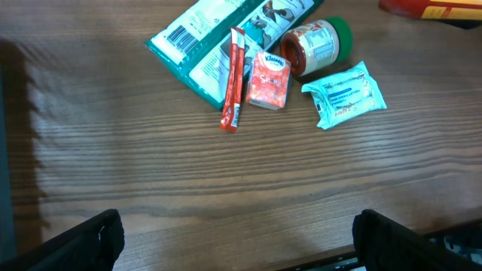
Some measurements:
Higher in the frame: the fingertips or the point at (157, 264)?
The fingertips.
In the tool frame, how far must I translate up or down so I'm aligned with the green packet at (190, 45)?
Up 0.035 metres.
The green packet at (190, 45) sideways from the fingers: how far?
Left 0.073 metres.
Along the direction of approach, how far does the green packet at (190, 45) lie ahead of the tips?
Roughly 0.295 metres.
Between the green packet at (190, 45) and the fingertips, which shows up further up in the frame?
The green packet at (190, 45).
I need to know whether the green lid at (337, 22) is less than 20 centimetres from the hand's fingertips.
No.
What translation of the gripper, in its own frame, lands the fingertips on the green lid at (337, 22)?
Right 0.134 metres / up 0.066 metres / forward 0.306 metres.
